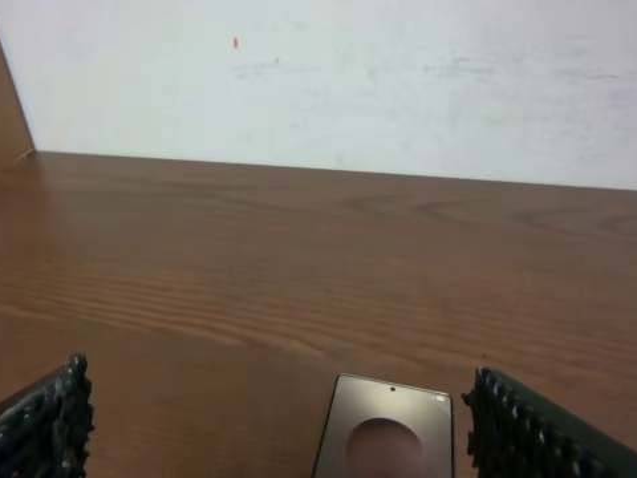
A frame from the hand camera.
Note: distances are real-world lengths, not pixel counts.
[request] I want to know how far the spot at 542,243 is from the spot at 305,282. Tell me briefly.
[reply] About 25.9 cm.
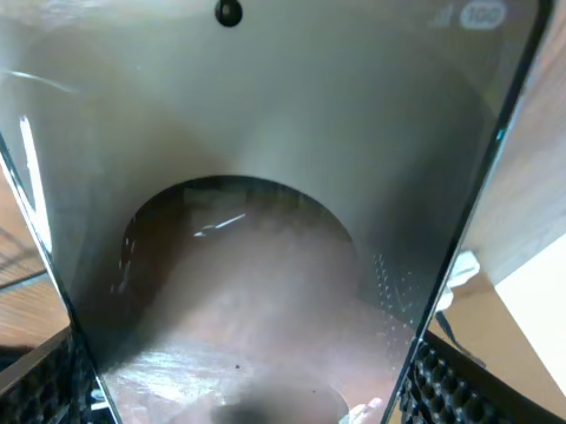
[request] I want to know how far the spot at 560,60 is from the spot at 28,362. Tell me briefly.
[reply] About 29.0 cm.
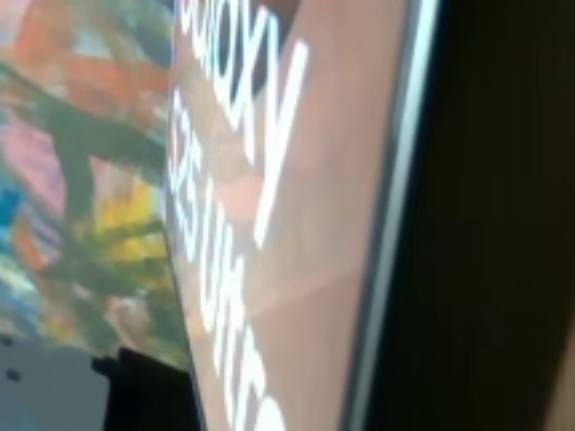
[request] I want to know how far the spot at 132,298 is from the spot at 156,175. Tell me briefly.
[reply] About 32.8 cm.
